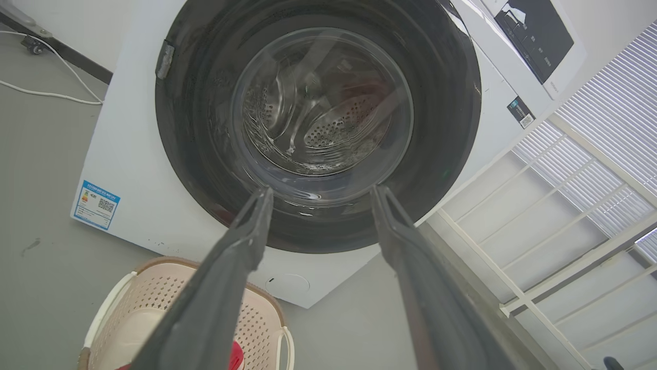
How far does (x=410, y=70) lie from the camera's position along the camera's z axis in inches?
14.61

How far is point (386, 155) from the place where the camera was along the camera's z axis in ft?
1.564

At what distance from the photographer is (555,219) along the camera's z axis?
1.472 meters

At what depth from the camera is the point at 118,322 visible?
17.26 inches

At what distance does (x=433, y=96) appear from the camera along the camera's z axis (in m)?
0.384

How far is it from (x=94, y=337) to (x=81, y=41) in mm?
1019

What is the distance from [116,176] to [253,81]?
1.028 ft

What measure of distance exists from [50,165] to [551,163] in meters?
2.197

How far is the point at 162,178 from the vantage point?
1.518ft

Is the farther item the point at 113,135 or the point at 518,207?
the point at 518,207

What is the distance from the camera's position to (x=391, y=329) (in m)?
0.928

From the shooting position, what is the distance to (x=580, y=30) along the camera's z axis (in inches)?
16.07

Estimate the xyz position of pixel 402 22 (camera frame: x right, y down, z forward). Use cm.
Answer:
(10.1, -20.7, 33.0)

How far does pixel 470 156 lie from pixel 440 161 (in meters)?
0.099

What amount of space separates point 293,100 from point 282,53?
8.5 centimetres

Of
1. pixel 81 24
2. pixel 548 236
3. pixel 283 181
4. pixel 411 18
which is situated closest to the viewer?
pixel 411 18

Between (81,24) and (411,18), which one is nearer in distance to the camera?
(411,18)

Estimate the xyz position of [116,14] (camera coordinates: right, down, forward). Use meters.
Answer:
(-0.691, -0.540, 0.793)

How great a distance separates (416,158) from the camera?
0.440 metres

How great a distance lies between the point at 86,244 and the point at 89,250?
15mm

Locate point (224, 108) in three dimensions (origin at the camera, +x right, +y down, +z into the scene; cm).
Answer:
(-16.6, -11.3, 40.9)

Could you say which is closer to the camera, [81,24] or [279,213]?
[279,213]

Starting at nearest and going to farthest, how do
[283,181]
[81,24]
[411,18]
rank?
[411,18], [283,181], [81,24]
